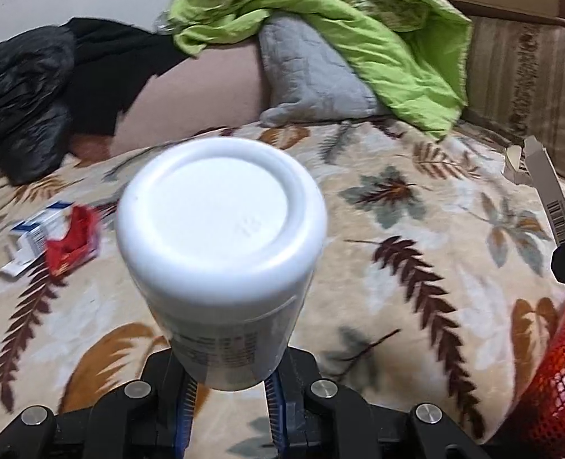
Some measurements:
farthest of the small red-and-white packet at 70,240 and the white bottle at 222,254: the small red-and-white packet
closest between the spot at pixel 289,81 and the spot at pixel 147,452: the spot at pixel 147,452
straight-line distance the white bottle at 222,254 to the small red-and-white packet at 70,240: 14 in
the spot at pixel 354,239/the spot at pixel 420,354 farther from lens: the spot at pixel 354,239
